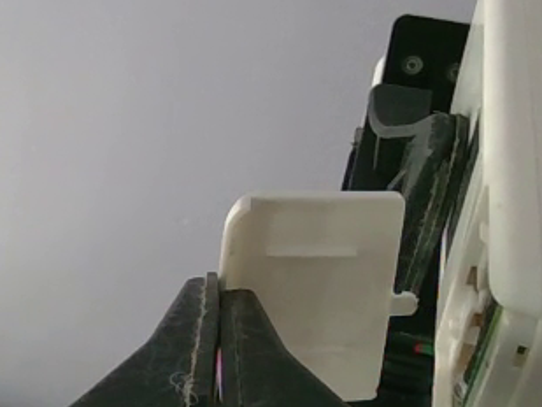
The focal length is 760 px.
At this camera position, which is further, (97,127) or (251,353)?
(97,127)

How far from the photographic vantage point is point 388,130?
0.799ft

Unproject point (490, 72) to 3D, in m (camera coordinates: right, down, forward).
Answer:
(0.047, -0.028, 0.165)

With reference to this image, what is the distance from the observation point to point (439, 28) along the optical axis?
0.32 m

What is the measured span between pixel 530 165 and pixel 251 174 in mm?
531

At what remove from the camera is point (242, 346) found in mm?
107

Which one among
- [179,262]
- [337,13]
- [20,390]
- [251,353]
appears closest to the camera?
[251,353]

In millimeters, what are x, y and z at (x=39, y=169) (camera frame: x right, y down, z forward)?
(-208, -31, 671)

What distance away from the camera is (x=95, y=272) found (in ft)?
2.32

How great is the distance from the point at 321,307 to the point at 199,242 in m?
0.55

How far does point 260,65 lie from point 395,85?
0.35m

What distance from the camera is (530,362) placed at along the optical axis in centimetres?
11.7

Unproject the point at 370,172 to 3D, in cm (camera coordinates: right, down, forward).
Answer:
(3.4, -1.1, 26.5)

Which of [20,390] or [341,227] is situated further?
[20,390]

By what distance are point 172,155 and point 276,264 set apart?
52.9 centimetres

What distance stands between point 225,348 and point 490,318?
0.149ft

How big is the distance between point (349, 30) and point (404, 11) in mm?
45

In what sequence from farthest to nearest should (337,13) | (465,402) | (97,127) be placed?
1. (97,127)
2. (337,13)
3. (465,402)

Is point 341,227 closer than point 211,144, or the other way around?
point 341,227

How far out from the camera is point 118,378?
9.5cm

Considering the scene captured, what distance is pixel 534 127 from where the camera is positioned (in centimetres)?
14.6

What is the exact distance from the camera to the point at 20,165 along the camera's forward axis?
67.1 centimetres

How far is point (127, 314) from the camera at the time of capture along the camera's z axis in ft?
2.37
